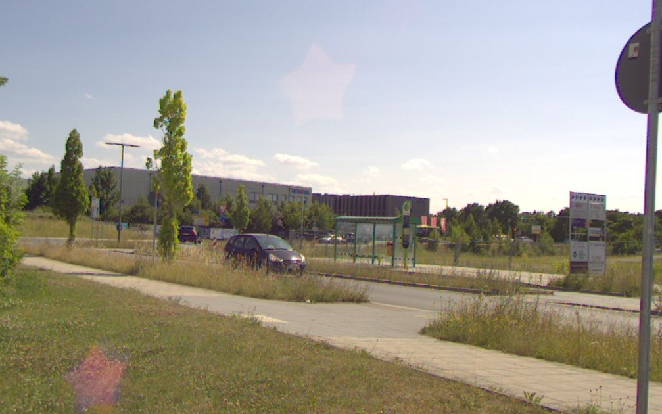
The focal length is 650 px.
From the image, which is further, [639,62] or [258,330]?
[258,330]

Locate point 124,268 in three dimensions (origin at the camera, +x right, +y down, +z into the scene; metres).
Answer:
(-6.86, 1.95, 20.69)

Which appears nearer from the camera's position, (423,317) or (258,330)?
(258,330)

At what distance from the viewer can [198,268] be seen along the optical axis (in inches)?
706

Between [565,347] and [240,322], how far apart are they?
14.3ft

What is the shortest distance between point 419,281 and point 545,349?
1196cm

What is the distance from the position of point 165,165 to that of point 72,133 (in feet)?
38.7

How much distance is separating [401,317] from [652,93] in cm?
838

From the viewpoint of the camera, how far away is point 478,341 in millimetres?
9751

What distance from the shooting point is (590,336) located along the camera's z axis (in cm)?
954

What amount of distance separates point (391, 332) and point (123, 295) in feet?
15.6

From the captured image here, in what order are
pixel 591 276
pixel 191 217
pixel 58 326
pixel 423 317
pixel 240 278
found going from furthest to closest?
1. pixel 191 217
2. pixel 591 276
3. pixel 240 278
4. pixel 423 317
5. pixel 58 326

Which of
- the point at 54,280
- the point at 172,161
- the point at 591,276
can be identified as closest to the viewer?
the point at 54,280

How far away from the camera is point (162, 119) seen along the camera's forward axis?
21299 mm

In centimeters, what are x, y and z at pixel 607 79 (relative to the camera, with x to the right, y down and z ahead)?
(186, -84, 479)

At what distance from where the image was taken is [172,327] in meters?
7.91

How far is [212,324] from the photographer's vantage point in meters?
8.23

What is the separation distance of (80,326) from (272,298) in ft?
21.1

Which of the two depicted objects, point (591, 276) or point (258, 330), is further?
point (591, 276)

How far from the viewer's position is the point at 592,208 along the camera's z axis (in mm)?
26485

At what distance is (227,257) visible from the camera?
20120mm

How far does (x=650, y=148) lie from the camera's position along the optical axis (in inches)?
173

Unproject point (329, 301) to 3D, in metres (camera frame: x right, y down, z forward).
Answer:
(-0.10, 1.99, 14.17)
